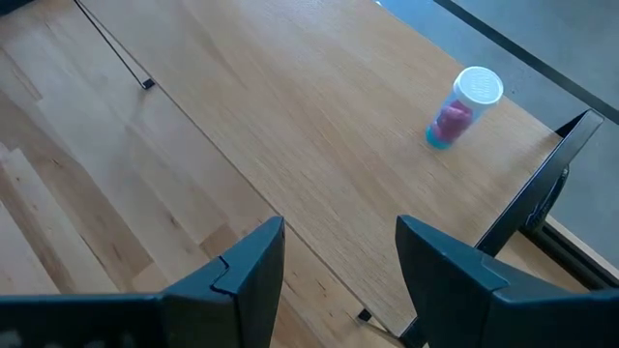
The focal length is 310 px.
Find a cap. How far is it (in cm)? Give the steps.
Location: (478, 83)
Edge pixels: (457, 76), (498, 99)
Size in pixels = √((498 - 457)² + (99 - 76)²) = 47 px
Actual size ≈ 2.7 cm
Distance = focal length × actual size / size in pixels = 310 × 2.7 / 47 = 17.8 cm
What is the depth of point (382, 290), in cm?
19.5
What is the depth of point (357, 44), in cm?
27.6
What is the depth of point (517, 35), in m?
1.647
